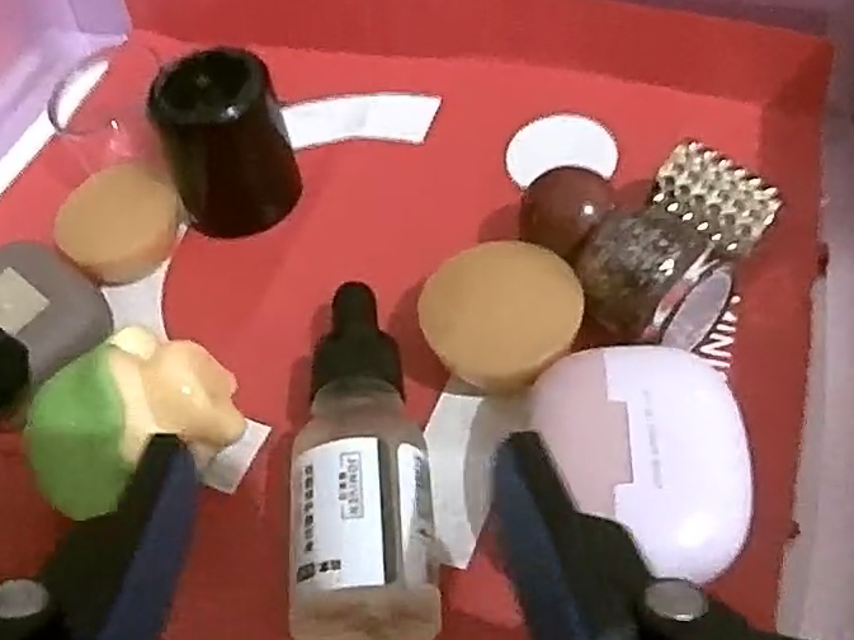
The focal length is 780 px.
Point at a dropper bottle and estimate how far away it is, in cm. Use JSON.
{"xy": [363, 550], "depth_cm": 13.1}
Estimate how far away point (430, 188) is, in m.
0.22
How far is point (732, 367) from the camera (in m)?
0.17
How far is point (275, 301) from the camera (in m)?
0.21
